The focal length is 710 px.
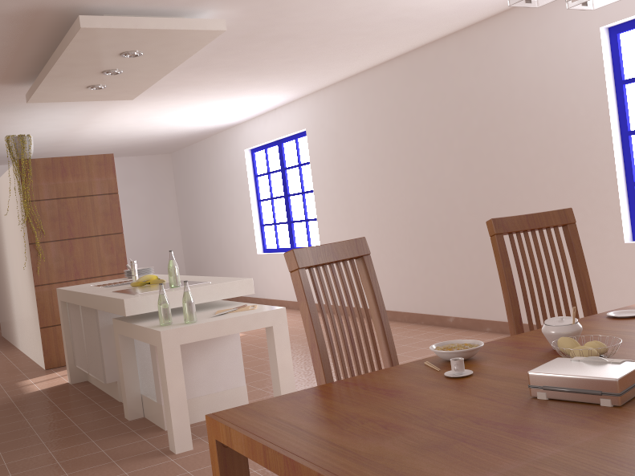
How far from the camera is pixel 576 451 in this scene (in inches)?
43.3

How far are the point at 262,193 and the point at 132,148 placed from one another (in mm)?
2493

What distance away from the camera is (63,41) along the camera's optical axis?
4381 millimetres

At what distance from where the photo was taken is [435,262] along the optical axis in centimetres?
648

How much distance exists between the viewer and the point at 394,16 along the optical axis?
5.14 meters

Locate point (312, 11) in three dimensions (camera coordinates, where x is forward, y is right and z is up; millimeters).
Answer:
(4748, -32, 1516)

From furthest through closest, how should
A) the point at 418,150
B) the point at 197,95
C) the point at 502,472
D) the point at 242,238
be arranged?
the point at 242,238 → the point at 197,95 → the point at 418,150 → the point at 502,472

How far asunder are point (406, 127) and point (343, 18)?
179 centimetres

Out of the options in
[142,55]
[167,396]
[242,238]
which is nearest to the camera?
[167,396]

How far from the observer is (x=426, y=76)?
6266 mm

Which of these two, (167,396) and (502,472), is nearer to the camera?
(502,472)

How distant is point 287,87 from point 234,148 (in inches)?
105

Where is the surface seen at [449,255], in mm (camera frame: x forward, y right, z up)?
(6294, 1163, -154)

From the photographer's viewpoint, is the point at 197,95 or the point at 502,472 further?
the point at 197,95

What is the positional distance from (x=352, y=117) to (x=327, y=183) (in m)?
0.89

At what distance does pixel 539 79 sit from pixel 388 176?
2019 millimetres

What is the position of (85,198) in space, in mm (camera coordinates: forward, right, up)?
(6899, -2269, 385)

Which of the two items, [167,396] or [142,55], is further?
[142,55]

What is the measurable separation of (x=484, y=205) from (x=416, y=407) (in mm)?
4611

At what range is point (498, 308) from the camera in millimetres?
5859

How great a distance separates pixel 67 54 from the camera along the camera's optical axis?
14.8ft

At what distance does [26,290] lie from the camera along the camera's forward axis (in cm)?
718

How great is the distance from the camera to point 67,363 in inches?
232
